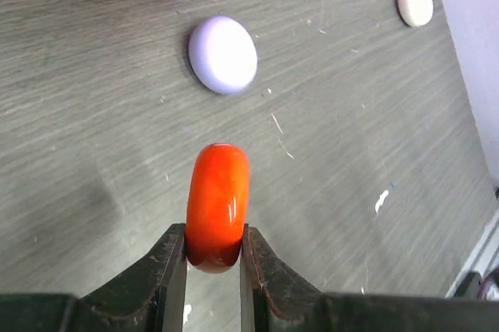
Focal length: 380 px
<question>If the small orange earbud is your reference, is the lilac round disc up or down in this image?</question>
<answer>up</answer>
<question>If the lilac round disc stays put, does the small orange earbud need a nudge closer to the camera or farther from the camera to meet it?</question>
<answer>farther</answer>
<question>Is the small orange earbud less wide than 7.9 mm?</question>
<answer>No</answer>
